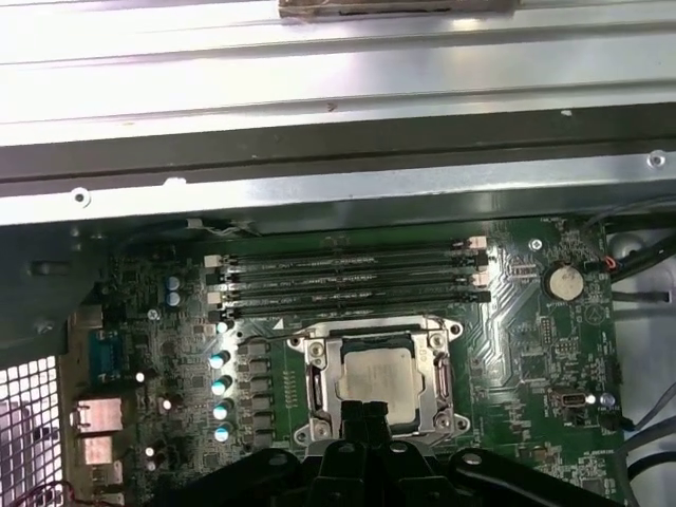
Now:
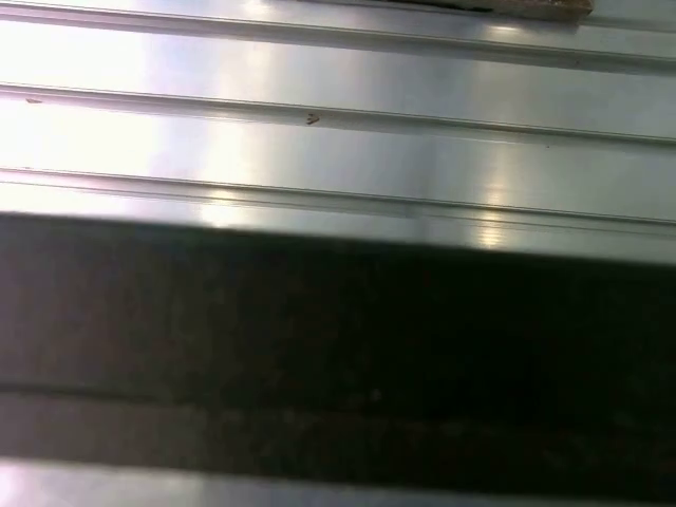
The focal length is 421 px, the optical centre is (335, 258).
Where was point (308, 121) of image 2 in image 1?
[329, 109]
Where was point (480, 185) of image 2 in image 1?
hidden
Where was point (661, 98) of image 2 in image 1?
[581, 56]
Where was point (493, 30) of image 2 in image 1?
[454, 23]
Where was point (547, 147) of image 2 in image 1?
[504, 102]
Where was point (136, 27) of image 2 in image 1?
[197, 58]
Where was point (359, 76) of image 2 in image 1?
[362, 71]
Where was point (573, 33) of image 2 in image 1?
[511, 17]
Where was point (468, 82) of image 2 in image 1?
[441, 64]
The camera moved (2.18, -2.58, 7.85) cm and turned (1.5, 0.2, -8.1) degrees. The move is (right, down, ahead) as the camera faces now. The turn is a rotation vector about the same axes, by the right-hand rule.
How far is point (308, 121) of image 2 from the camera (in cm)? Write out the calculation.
Same point in image 1: (329, 109)
Lens distortion: small
Without the rotation = (329, 109) rotated by (-1.5, -0.2, 8.1) degrees = (348, 122)
Parallax in x = 348 - 308 = 40 px
Pixels from centre = 348 - 335 = 13 px
Depth = (focal length × move right - pixels from centre × move ahead) / parallax = (421 × 2.18 - 13 × 7.85) / 40 = (917.78 - 102.05) / 40 = 815.73 / 40 = 20.4 cm
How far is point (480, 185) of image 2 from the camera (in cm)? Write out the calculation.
Same point in image 1: hidden, so can't triangulate
Depth by eye ≈ 19.7 cm
